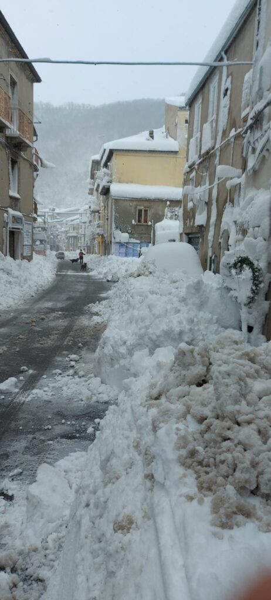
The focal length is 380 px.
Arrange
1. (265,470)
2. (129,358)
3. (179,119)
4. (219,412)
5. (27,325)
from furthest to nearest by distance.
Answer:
(179,119), (27,325), (129,358), (219,412), (265,470)

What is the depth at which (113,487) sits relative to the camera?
8.86 ft

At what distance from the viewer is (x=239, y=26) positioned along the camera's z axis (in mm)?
9523

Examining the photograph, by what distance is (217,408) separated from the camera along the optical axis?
2492mm

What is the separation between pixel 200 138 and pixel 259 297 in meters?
9.12

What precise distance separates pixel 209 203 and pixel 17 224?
11.0 metres

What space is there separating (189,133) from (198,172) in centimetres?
275

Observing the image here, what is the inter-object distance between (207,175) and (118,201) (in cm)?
2156

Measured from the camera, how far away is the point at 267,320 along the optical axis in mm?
6531

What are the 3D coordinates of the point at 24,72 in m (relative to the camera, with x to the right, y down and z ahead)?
(-5.76, -11.88, 19.69)

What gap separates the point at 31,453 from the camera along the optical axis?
14.1ft

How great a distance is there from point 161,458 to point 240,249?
5099 mm

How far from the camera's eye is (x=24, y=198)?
67.5 feet

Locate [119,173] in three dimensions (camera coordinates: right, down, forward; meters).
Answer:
(-1.43, -11.65, 34.66)

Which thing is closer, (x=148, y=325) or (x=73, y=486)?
(x=73, y=486)

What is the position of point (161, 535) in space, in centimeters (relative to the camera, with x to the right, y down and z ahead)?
(14, 125, 200)

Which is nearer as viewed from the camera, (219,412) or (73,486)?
(219,412)

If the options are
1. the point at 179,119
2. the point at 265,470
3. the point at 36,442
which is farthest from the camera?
the point at 179,119

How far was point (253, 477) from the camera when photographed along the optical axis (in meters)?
2.07

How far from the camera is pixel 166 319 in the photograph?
620 centimetres

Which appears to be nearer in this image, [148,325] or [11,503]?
[11,503]

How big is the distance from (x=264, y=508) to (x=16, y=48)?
21.5m

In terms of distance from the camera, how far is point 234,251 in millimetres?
6957
